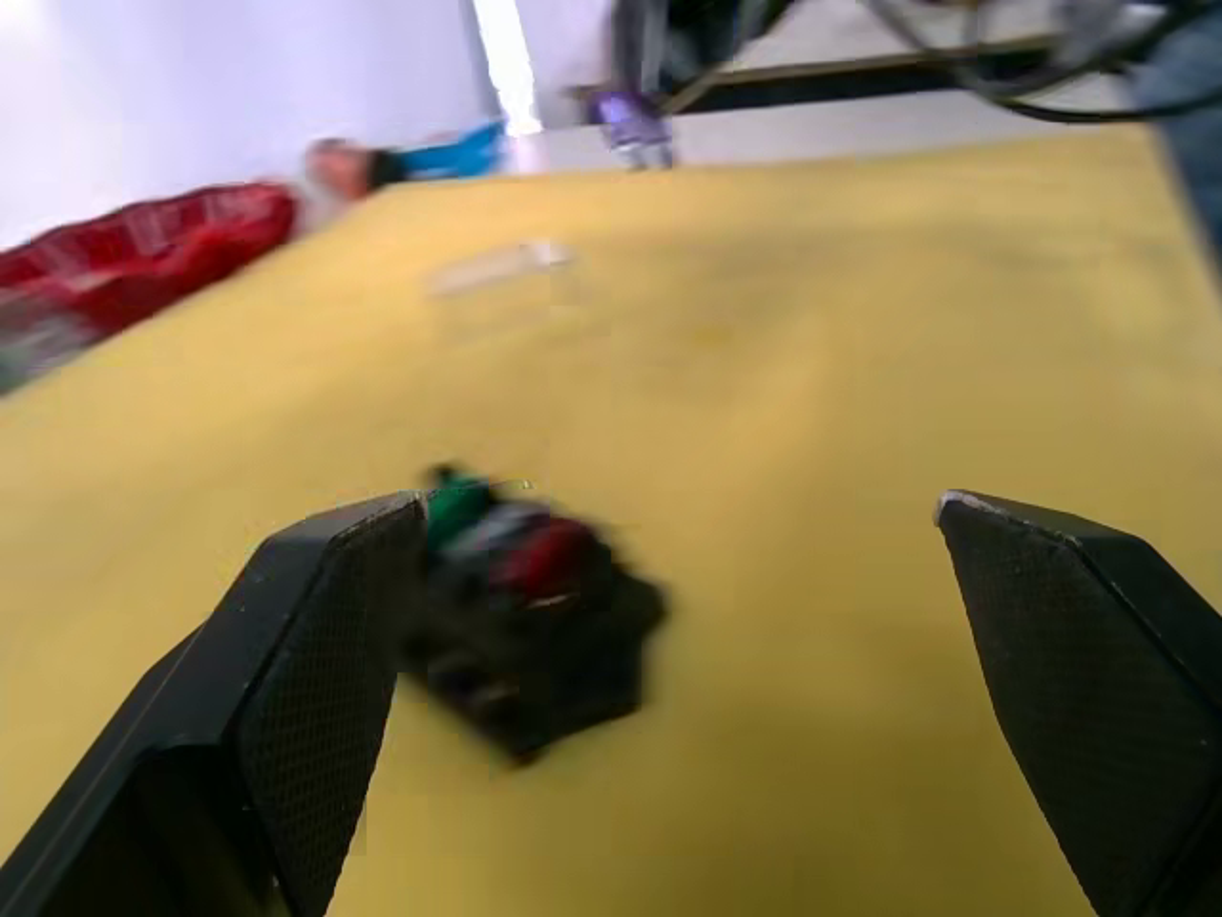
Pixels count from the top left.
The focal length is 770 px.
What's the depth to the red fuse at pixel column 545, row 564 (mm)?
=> Depth: 151mm.
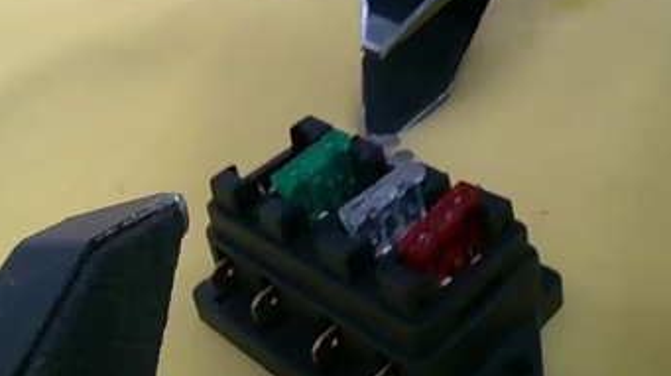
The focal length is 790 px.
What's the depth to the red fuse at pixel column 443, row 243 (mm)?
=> Depth: 138mm.
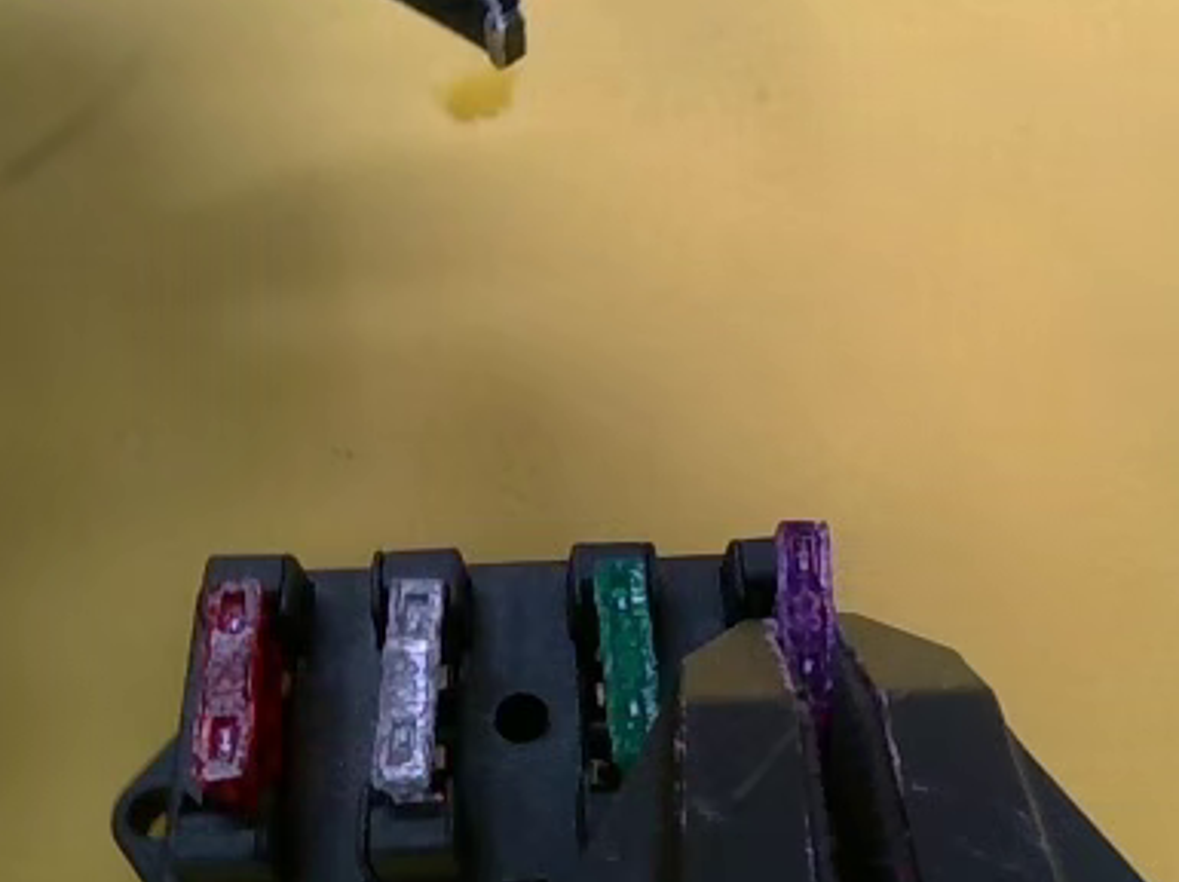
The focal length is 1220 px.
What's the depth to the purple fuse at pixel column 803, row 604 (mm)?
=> Depth: 104mm.
